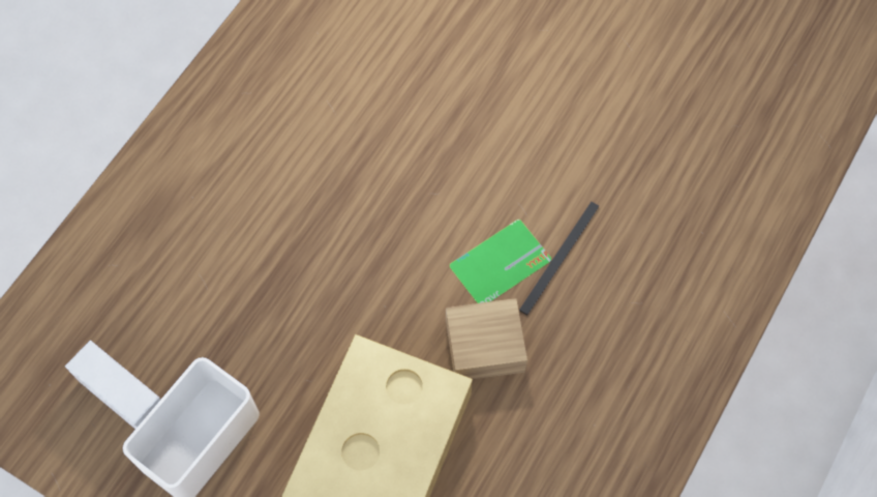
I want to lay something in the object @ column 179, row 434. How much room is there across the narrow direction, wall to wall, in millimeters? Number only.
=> 56
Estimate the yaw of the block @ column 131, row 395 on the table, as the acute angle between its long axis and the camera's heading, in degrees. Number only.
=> 52
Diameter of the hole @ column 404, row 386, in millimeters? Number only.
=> 33
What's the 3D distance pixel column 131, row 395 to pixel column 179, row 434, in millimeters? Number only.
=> 62
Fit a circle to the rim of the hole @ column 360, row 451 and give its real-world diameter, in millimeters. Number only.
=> 33
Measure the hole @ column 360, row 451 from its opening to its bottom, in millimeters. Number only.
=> 5
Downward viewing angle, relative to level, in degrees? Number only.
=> 66
